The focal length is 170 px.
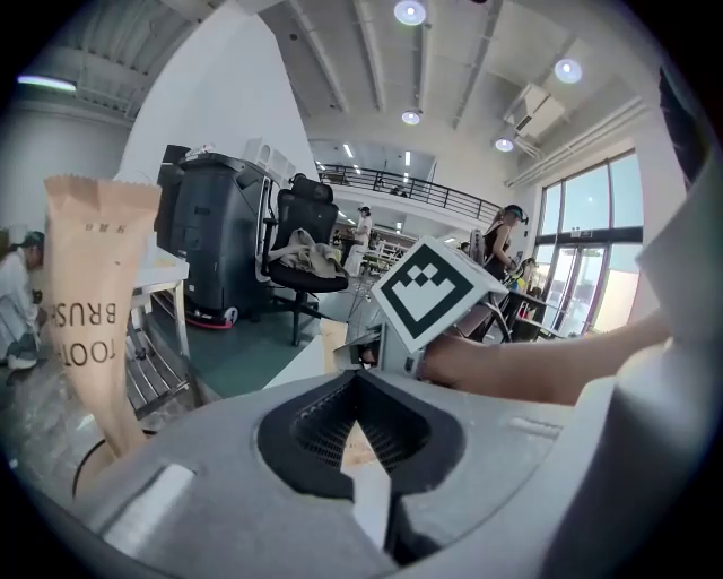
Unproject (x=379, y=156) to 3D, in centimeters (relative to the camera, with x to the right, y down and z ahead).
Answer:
(80.6, -477.1, 535.7)

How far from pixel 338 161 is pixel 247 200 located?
6.85 meters

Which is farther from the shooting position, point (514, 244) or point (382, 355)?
point (514, 244)

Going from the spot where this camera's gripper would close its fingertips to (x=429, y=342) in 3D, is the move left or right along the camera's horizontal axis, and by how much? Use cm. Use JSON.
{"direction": "right", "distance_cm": 3.8}

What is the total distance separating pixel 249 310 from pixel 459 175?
6639mm

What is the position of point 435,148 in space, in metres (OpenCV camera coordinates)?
(2.618, -4.604, 4.484)

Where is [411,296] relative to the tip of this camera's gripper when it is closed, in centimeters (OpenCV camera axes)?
(3.1, -4.6, 0.7)

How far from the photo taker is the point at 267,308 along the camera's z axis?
3.983ft

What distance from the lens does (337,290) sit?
1.09 m

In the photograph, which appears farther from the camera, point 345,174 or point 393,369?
point 345,174

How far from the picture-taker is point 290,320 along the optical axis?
4.302ft

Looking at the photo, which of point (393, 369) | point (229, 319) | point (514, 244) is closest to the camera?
point (393, 369)

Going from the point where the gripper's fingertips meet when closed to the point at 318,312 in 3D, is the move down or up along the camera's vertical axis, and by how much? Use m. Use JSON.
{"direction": "down", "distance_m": 0.152}

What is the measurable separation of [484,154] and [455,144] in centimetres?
102.8

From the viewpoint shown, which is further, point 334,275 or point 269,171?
point 269,171

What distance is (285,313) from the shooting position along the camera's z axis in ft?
4.55

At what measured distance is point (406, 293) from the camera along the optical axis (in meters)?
0.12

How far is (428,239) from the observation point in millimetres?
123

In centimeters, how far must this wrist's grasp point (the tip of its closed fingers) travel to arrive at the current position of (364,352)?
4.8

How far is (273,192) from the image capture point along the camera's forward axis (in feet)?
3.65

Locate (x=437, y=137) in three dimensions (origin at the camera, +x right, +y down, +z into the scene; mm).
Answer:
(2700, -4994, 4309)

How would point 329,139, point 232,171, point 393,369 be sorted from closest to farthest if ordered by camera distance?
1. point 393,369
2. point 232,171
3. point 329,139

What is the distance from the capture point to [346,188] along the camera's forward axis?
17.959 ft

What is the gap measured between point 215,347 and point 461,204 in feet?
21.54

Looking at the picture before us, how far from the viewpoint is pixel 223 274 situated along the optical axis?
2.817 feet

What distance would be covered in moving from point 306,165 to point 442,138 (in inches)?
185.92

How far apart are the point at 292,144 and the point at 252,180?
8.506ft
